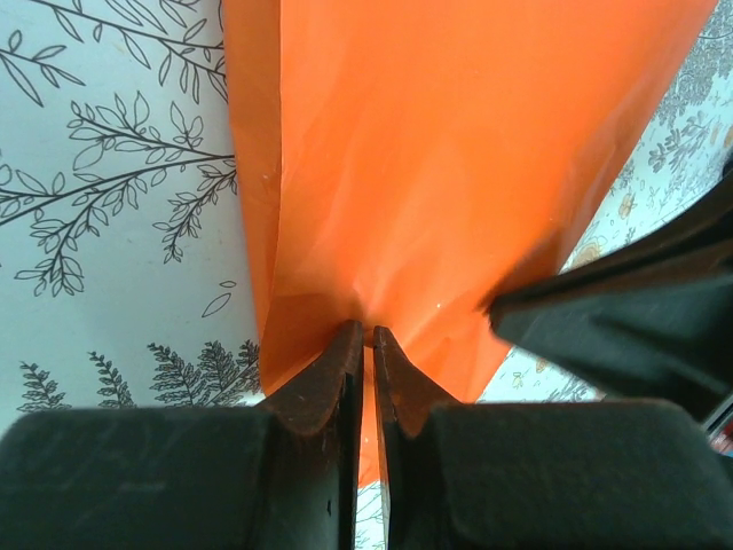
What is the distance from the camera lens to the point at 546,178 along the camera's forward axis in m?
0.188

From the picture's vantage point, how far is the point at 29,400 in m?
0.098

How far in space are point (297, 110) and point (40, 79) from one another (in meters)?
0.053

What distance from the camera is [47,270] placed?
9.2 cm

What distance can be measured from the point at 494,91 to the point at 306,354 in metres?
0.111

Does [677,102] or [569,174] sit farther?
[677,102]

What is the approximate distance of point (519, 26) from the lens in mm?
153

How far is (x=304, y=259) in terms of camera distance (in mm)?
128

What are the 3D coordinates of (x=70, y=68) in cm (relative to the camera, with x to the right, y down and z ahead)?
(-5.5, -3.9, 8.4)

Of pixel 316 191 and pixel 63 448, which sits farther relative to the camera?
pixel 316 191

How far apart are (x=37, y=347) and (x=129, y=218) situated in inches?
1.34

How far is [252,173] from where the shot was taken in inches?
4.41

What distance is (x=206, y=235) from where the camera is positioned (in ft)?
0.365

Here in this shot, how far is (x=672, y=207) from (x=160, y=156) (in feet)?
1.216

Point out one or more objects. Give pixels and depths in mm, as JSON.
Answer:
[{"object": "paper", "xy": [458, 172], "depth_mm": 158}]

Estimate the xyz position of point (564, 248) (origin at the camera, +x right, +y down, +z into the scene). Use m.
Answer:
(0.095, -0.013, 0.211)

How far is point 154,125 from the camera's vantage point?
0.096m

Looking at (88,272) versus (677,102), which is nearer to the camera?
(88,272)
